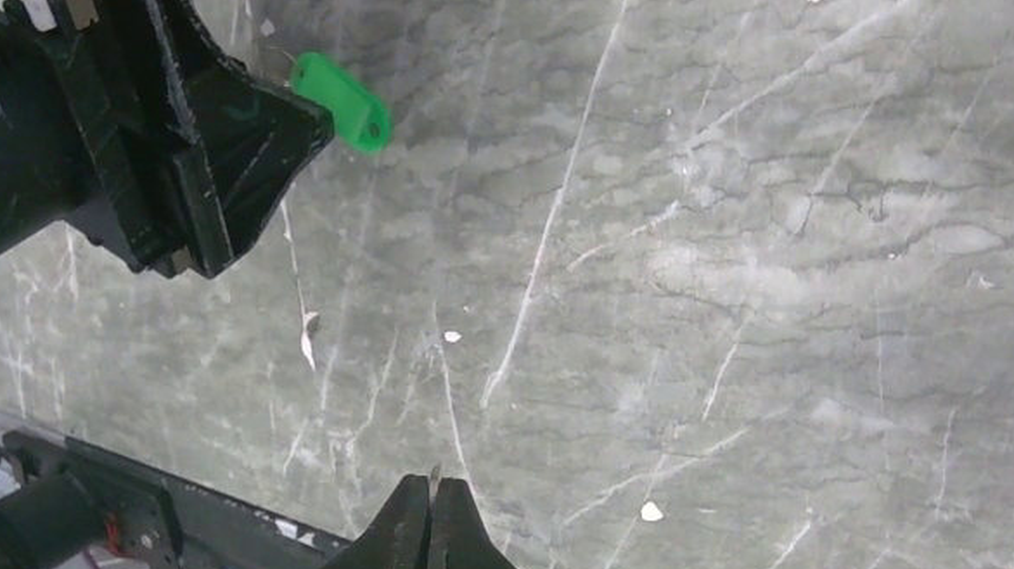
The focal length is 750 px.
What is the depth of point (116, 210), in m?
0.215
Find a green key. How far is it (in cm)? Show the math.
Position in the image: (324, 83)
Endpoints: (297, 64), (386, 141)
Span in the image = sqrt((386 - 297)^2 + (141 - 64)^2) = 118 px
Physical span: about 4.4 cm
Depth = focal length * physical span / span in the image = 750 * 4.4 / 118 = 28.0 cm
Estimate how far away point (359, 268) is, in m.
0.325
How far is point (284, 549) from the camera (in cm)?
45.3
